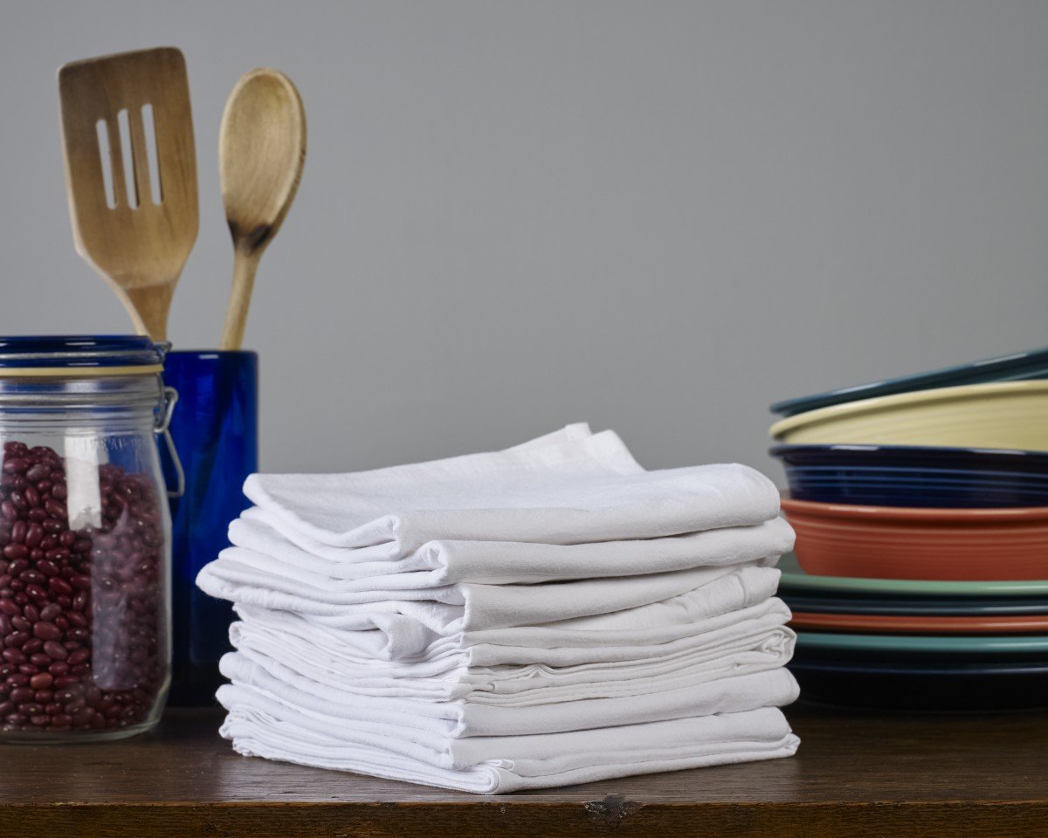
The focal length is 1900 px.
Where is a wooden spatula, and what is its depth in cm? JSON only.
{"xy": [130, 175], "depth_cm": 93.1}
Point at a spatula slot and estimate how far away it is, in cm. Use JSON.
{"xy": [127, 158], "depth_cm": 94.0}
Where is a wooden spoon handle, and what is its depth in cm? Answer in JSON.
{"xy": [239, 298], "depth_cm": 93.2}
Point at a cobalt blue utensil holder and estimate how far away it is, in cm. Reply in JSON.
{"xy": [208, 502], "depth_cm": 90.7}
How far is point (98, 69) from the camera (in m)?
0.95
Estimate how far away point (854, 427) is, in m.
1.03
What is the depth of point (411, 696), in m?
0.76
